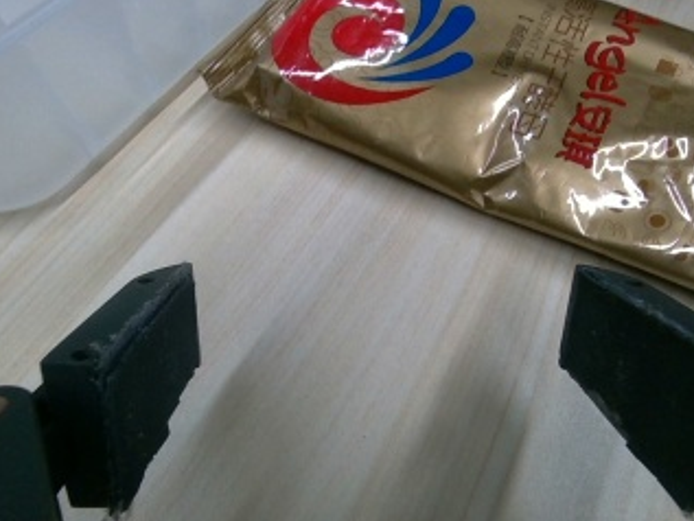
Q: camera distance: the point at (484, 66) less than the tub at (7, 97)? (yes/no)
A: No.
